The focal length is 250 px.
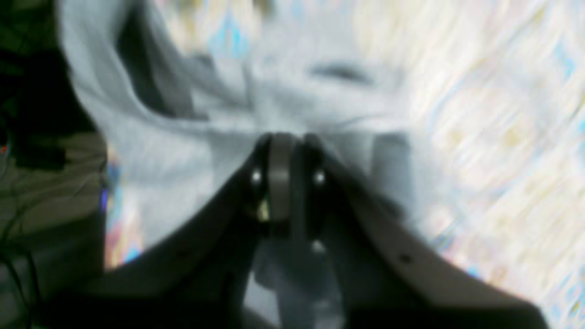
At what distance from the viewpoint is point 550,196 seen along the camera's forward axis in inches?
7.03

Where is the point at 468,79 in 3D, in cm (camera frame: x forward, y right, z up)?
(17.3, 12.2, 5.9)

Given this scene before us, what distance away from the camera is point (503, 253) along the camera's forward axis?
181 mm

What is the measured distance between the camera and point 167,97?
0.166 m

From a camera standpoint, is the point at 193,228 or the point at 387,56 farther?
the point at 387,56

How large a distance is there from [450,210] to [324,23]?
6.30 inches

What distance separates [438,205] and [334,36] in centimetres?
14.1

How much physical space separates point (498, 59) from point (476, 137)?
5.6 cm

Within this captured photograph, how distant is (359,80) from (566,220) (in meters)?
0.183

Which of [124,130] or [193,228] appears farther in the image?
[124,130]

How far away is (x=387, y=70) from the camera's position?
0.174m

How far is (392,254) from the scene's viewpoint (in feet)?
0.185

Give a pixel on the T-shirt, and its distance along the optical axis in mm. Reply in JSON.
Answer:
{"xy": [219, 118], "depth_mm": 168}

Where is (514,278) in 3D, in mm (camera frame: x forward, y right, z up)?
(182, 163, -84)

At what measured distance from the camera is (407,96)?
0.175m

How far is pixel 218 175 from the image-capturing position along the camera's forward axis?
0.167 m

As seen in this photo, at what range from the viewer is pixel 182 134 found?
0.167m

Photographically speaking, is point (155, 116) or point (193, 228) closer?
point (193, 228)
